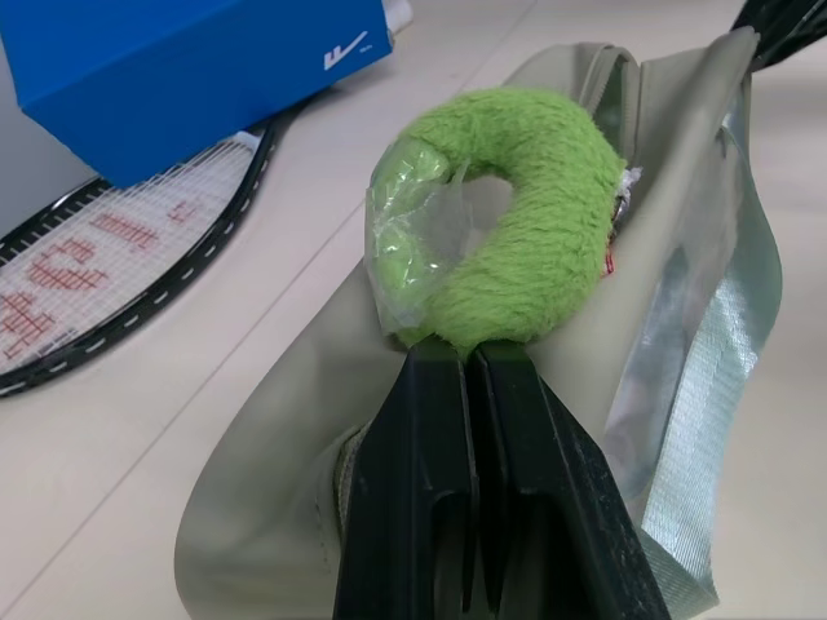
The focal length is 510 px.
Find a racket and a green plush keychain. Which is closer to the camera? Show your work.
Racket: at (98, 261), depth ~ 44.8 cm
Green plush keychain: at (535, 270), depth ~ 9.3 cm
Comparison: 9.3 < 44.8
Closer to the camera: green plush keychain
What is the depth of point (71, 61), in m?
0.435
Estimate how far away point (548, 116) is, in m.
0.105
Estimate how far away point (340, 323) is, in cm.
11.9
